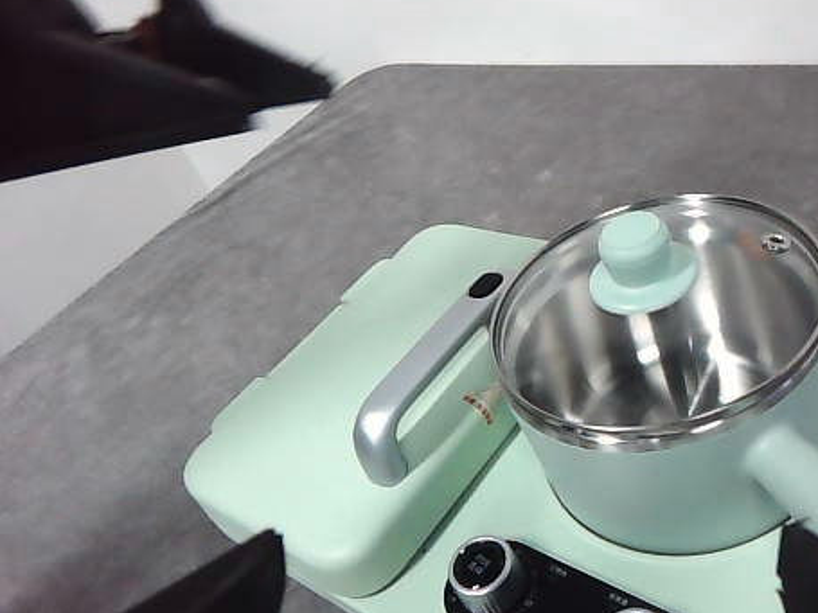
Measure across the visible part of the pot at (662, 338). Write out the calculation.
Actual size ~ 17.3 cm
Opposite edges: (647, 552), (708, 196)
Apparent size = sqrt((708 - 647)**2 + (552 - 196)**2) = 361 px
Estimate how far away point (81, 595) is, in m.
0.55
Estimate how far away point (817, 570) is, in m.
0.10
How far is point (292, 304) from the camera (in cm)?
72.9
